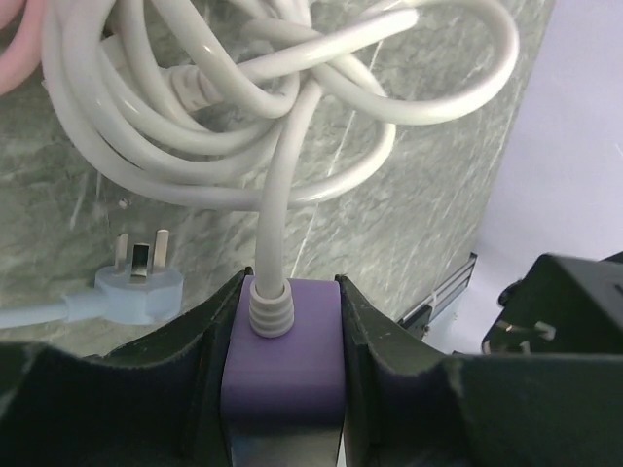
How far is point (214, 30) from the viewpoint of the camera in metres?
0.17

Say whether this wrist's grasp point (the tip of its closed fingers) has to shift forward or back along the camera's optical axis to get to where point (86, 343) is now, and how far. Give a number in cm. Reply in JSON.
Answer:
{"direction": "forward", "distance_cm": 3.2}

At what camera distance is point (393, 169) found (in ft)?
1.13

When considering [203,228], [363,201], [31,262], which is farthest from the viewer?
[363,201]

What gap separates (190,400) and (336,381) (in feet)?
0.12

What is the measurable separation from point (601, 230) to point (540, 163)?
0.429ft

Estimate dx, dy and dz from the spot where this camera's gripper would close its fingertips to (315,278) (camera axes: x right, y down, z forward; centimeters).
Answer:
(1.1, 1.8, 16.7)

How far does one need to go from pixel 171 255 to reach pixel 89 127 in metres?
0.10

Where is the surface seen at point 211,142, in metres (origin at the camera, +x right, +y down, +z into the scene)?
(-0.032, -0.031, 0.125)

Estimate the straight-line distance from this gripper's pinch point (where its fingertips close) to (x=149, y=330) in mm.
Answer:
105

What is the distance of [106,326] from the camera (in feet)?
0.61

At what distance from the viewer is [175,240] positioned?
197 mm

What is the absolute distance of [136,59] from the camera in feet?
0.40

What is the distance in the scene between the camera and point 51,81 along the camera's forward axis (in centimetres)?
10.7

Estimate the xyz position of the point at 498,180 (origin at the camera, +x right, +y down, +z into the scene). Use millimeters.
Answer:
(316, -93, 634)

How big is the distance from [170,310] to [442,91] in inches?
12.30

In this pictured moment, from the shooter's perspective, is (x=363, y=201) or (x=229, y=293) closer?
(x=229, y=293)

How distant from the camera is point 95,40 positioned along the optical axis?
106mm

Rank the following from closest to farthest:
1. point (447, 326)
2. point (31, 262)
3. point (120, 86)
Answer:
point (120, 86)
point (31, 262)
point (447, 326)

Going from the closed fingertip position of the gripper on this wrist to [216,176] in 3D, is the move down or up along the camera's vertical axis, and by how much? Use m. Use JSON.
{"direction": "up", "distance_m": 0.037}

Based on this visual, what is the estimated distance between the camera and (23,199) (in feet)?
0.46

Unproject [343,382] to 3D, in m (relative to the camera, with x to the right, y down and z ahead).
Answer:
(0.008, 0.037, 0.096)

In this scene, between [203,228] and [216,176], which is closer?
[216,176]

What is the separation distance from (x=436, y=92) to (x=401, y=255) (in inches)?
6.99

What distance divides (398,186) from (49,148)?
28.8 cm

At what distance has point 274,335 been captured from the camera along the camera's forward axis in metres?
0.10
